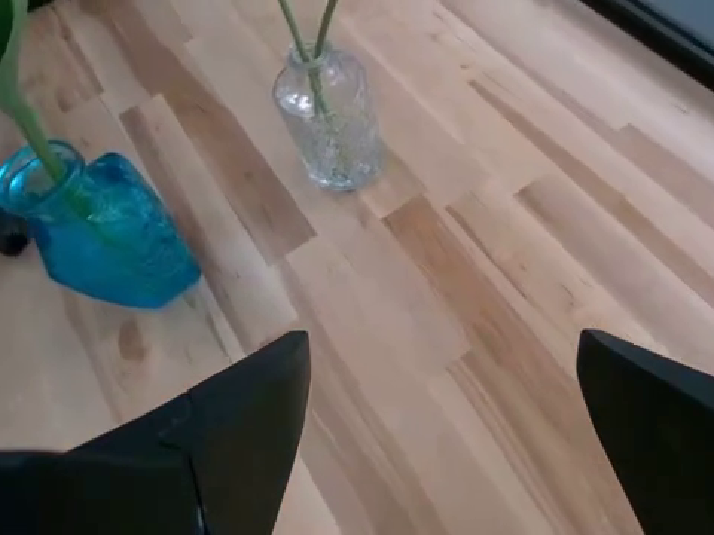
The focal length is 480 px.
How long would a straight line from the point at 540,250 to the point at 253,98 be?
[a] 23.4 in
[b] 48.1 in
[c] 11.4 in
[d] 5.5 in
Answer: c
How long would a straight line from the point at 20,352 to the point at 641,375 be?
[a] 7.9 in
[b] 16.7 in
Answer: b
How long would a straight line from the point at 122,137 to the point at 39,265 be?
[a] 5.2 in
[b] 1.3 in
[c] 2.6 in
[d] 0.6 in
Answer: a
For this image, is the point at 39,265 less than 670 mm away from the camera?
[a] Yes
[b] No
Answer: a
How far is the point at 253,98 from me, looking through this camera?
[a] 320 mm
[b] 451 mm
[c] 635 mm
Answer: b
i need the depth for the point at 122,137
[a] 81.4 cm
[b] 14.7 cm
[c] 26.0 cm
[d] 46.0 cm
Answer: d
